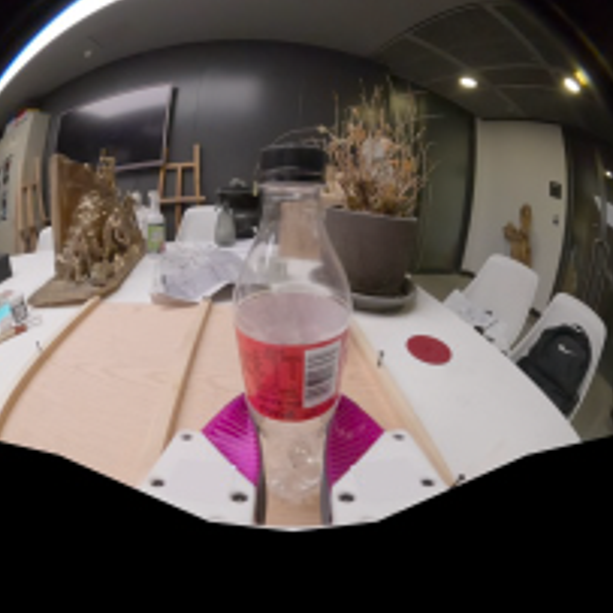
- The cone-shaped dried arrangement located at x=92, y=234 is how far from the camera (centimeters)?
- ~48.3 centimeters
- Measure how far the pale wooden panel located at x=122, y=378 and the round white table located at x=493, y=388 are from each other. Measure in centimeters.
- ~54.9 centimeters
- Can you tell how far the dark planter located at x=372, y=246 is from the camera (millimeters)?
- ~501 millimeters
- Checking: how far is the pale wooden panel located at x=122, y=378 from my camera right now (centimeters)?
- ~28.1 centimeters
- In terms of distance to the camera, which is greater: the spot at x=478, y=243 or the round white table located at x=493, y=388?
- The spot at x=478, y=243
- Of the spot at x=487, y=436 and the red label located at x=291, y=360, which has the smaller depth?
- The red label located at x=291, y=360
